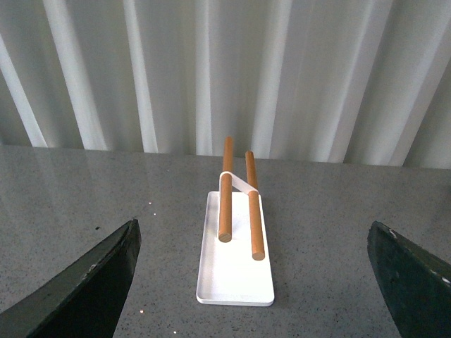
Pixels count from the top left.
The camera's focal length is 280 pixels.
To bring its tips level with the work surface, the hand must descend 27.5 cm.
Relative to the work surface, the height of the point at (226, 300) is 0.0 cm.
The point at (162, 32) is 29.1 cm above the work surface.
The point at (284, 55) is 25.9 cm above the work surface.
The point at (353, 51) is 27.3 cm above the work surface.
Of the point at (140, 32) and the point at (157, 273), the point at (157, 273) is lower.
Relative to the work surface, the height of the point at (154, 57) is 24.3 cm.
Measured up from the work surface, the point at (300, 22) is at 32.3 cm.
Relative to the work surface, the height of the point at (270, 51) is 26.3 cm.
